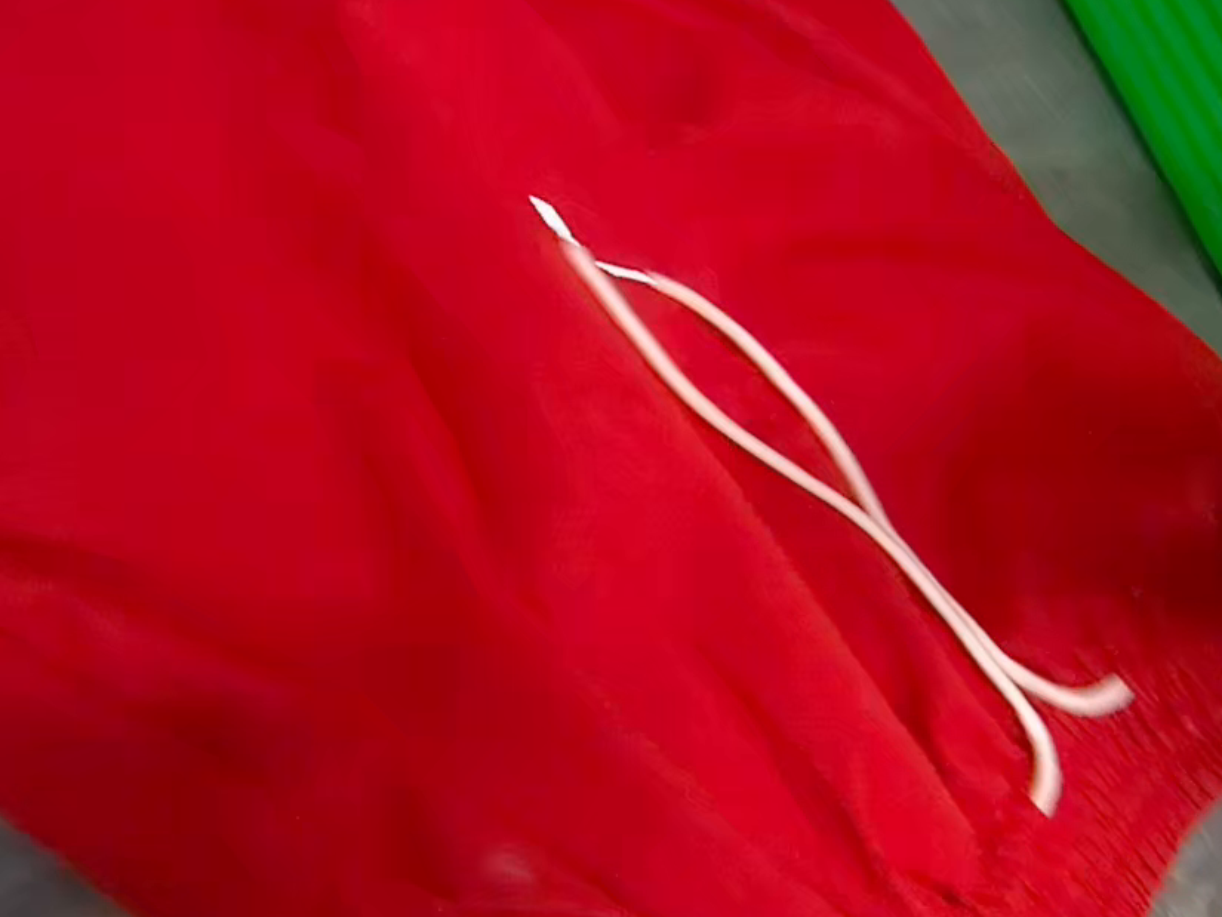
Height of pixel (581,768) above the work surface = 2.2cm
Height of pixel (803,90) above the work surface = 2.1cm
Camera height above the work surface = 26.2cm
